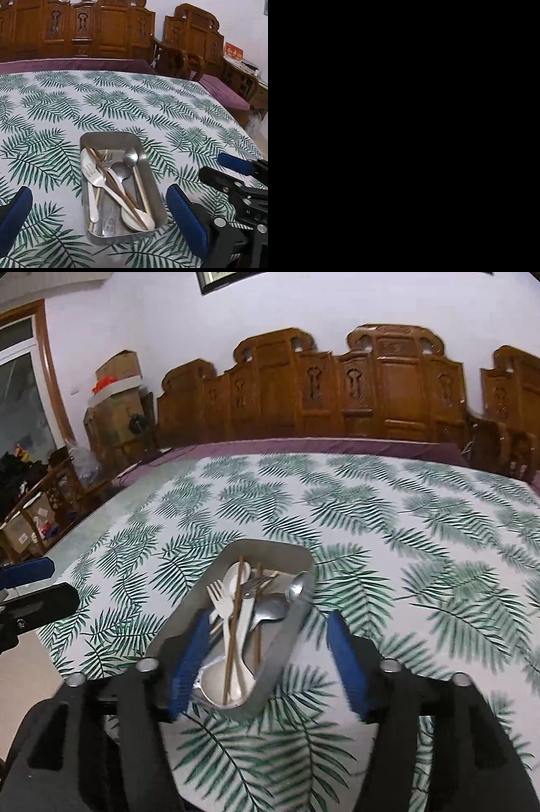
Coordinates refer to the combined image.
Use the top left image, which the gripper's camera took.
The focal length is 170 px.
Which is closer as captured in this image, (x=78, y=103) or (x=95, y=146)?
(x=95, y=146)

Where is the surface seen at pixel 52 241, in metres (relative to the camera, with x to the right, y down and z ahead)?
(-0.119, 0.170, 0.209)

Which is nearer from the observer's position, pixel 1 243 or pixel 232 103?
pixel 1 243

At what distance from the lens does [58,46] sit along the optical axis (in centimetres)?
114.6

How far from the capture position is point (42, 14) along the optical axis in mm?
987

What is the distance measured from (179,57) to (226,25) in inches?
44.58

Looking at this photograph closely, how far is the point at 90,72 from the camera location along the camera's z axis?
2.373 ft

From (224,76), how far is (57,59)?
5.154 feet

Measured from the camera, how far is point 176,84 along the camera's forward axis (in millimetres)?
817

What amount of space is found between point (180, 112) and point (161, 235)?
428 mm

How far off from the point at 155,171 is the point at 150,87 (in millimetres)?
437

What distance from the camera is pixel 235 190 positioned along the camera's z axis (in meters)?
0.143

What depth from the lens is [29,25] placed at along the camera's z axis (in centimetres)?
99.2

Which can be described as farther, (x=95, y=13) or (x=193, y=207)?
(x=95, y=13)

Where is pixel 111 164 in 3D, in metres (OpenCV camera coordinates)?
(-0.046, 0.064, 0.355)

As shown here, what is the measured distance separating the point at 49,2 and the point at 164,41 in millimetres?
1047

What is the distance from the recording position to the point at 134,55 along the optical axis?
135.5 cm

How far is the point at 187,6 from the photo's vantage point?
123.2 centimetres

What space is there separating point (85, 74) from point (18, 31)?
0.948 metres

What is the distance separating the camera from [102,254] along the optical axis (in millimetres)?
216

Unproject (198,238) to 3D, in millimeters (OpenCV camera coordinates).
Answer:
(37, 54, 76)

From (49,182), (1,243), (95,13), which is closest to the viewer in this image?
(1,243)

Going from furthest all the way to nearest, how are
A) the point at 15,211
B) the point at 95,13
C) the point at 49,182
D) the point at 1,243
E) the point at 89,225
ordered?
the point at 95,13, the point at 49,182, the point at 89,225, the point at 15,211, the point at 1,243
